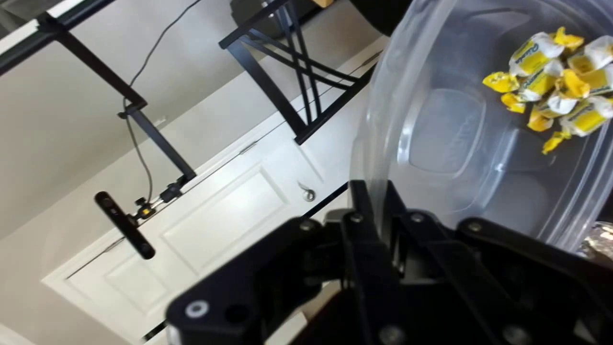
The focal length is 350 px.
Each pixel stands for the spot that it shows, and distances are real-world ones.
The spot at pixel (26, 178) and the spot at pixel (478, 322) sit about one hundred eighty-three centimetres from each other.
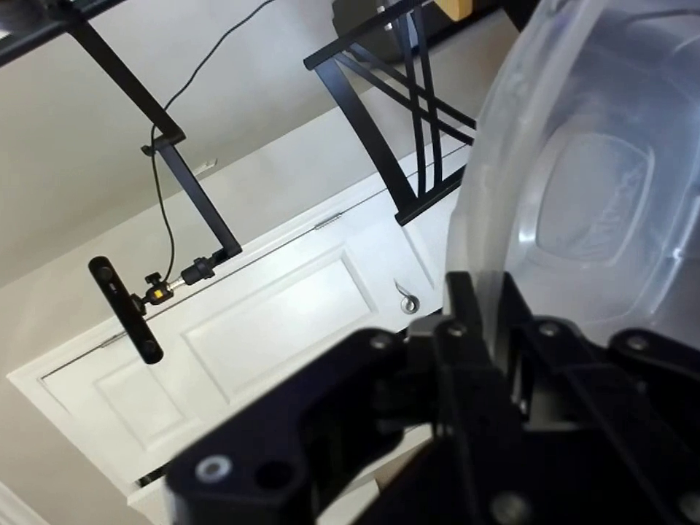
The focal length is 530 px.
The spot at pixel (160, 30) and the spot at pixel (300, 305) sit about ninety-two centimetres from each other.
